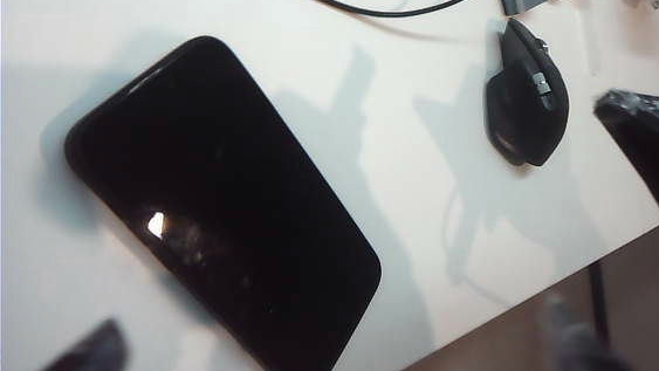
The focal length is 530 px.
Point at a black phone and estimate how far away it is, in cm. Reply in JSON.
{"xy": [191, 156], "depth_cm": 21.5}
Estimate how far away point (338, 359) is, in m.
0.277
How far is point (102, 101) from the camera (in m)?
0.205
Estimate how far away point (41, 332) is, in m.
0.180
